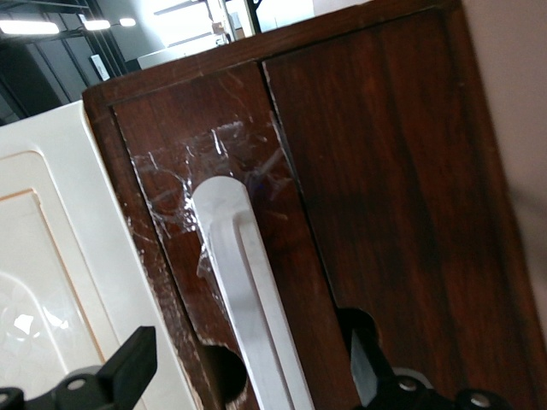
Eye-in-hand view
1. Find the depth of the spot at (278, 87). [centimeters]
17.7 centimeters
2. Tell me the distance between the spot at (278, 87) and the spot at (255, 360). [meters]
0.144 meters
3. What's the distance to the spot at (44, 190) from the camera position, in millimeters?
176 millimeters
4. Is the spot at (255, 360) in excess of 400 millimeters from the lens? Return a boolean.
false
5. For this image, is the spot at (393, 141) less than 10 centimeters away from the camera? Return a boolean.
false
